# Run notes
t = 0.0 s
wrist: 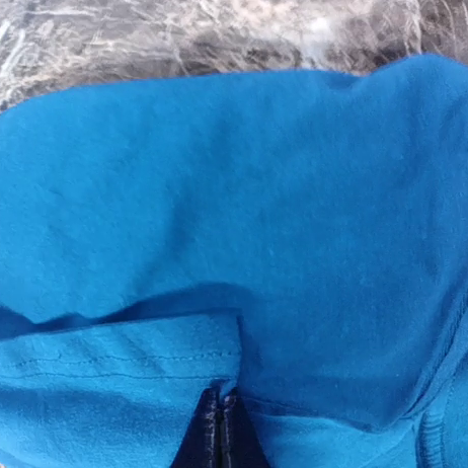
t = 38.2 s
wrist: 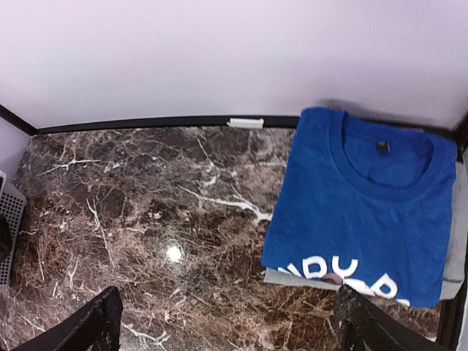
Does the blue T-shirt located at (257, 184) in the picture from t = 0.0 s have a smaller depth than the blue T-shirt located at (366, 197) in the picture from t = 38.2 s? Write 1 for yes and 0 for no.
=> 1
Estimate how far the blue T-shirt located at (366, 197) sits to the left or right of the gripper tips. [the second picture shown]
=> Right by 15.6cm.
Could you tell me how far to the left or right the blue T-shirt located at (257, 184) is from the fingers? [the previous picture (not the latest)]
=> Right by 1.0cm.
